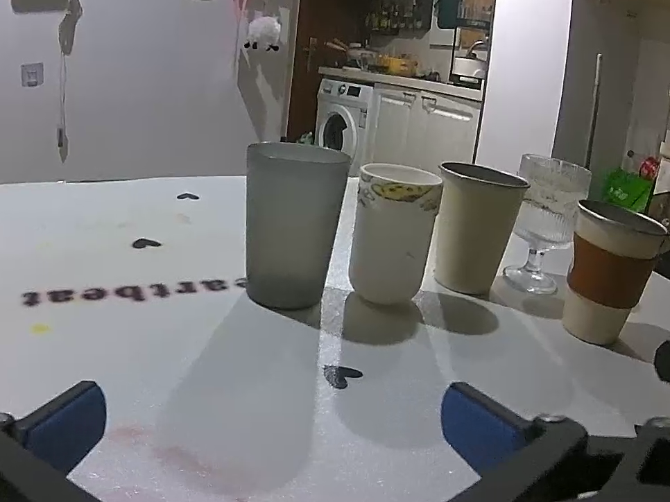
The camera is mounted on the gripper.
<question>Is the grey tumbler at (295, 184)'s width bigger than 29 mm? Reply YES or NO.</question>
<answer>YES.</answer>
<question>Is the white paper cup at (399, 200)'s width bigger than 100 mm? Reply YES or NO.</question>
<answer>NO.</answer>
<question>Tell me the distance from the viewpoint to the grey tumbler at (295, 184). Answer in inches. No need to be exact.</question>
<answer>~13 in.</answer>
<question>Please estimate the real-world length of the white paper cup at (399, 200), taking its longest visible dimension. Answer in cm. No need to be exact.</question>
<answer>~11 cm.</answer>
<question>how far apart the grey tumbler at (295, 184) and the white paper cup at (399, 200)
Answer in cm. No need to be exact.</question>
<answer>~8 cm.</answer>
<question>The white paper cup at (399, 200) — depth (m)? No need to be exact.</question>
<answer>~0.36 m.</answer>
